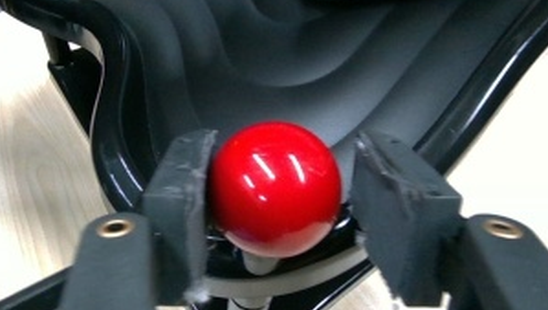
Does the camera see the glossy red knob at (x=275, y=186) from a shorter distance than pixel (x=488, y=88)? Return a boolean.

True

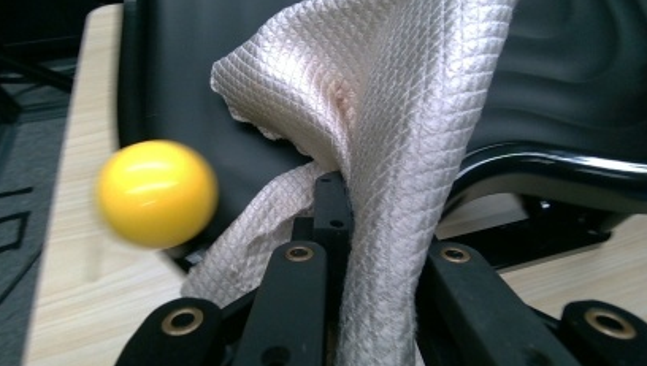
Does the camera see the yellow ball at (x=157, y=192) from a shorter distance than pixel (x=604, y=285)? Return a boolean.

True

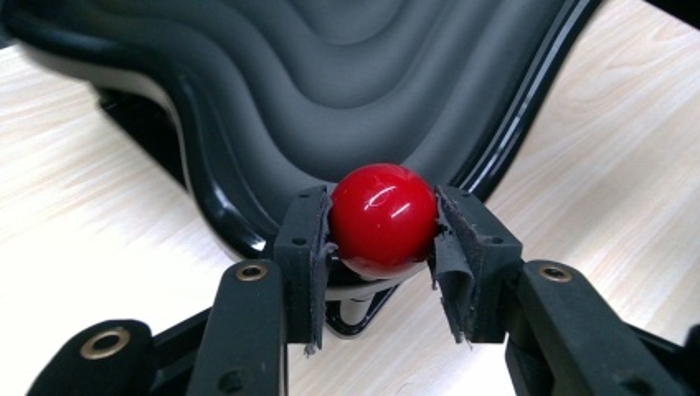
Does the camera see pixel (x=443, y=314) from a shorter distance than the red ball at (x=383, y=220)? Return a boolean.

False

